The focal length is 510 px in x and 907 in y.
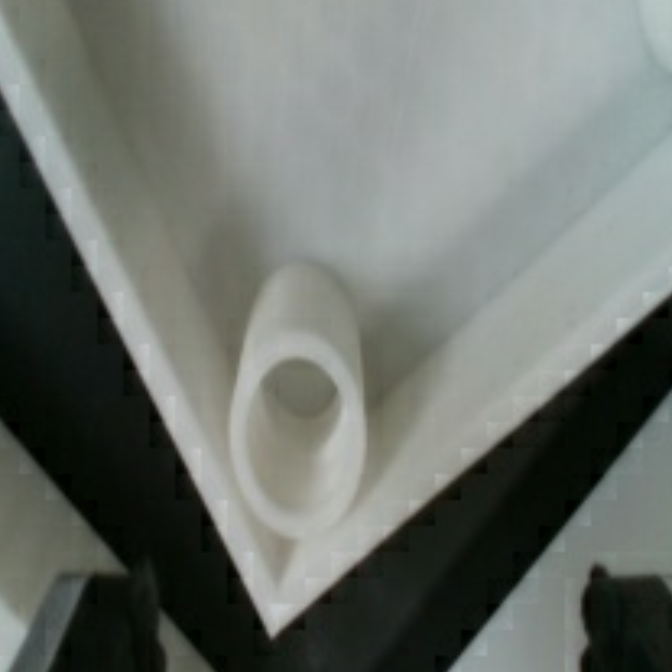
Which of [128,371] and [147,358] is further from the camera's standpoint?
[128,371]

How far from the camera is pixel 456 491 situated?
157mm

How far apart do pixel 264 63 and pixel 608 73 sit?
0.271 feet

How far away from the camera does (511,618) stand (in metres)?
0.161

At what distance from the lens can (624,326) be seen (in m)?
0.113

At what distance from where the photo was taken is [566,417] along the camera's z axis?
0.493 ft

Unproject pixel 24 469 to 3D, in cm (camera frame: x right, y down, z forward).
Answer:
(-8.9, 2.1, 14.7)

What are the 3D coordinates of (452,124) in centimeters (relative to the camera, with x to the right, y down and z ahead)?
(2.9, -2.9, 12.7)

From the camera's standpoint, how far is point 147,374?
0.116 m

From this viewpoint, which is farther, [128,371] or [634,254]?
[128,371]

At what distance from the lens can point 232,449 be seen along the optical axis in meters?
0.121

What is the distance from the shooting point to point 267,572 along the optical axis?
129 mm

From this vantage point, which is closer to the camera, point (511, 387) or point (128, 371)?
point (511, 387)

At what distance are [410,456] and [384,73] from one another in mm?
53

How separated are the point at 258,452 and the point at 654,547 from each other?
0.415 ft

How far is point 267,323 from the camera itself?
120 mm

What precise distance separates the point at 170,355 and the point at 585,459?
120 mm

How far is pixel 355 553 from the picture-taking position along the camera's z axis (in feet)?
0.416

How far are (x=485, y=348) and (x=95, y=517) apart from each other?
120mm

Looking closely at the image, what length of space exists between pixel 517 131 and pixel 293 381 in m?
0.071

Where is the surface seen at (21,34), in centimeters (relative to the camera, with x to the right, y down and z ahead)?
(-6.1, -3.3, 10.0)
